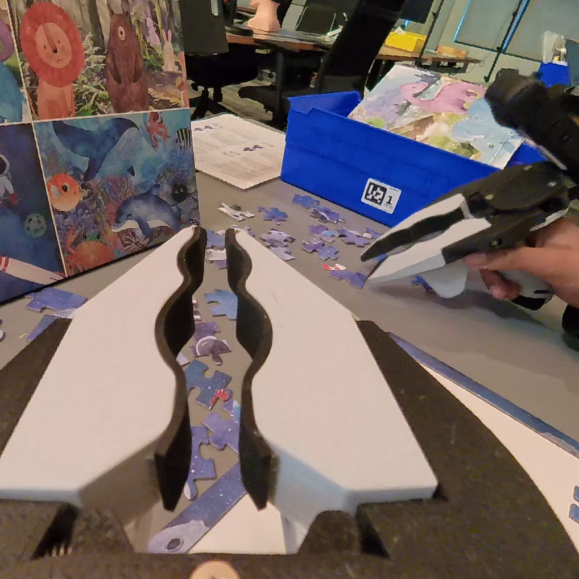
Depth comparison of point column 377, row 166 and point column 53, row 470: the farther is point column 377, row 166.
Seen from the camera, point column 443, row 152 lies at a depth of 19.4 inches.
Point column 169, row 375 has a depth from the camera of 3.2 inches.
The estimated distance from point column 377, row 166 to point column 169, row 375 is 19.5 inches.
The distance between the lens and point column 153, row 106 is 14.2 inches.
From the viewpoint of this photo, point column 358, row 343 is 3.7 inches away.
Seen from the camera, point column 426, row 486 lies at a depth of 2.7 inches.
